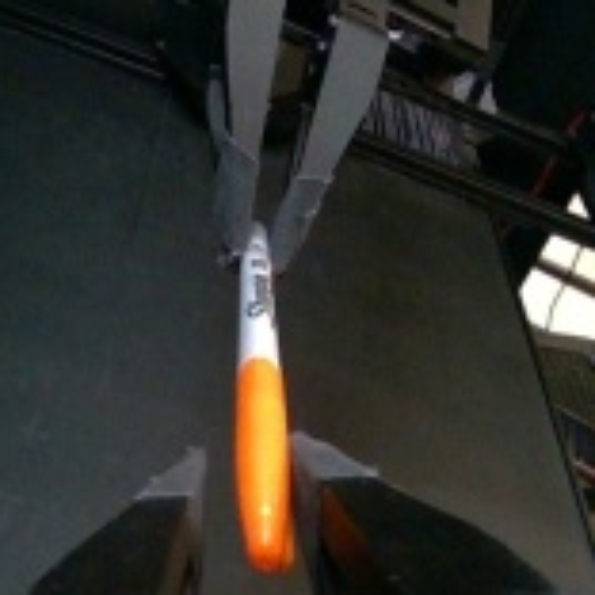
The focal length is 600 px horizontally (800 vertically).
Camera-to-spot at (410, 158) range (cm)? Leave out the unit.
74.6
Estimate depth: the spot at (207, 280). Use cm. Leave out the unit.
51.2
Depth of the spot at (146, 116) from the viewer (cm)? Leave out the unit.
63.0
I want to know how far the spot at (169, 55) is from the spot at (512, 242). Use cm. Leave out the unit.
66.2
